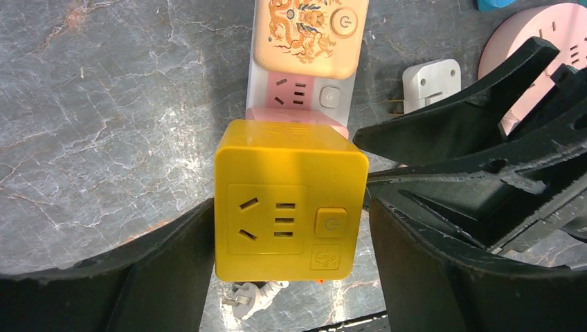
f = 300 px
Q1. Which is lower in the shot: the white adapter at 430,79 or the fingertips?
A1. the fingertips

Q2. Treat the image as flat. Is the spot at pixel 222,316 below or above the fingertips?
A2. below

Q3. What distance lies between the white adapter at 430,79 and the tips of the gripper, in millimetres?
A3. 171

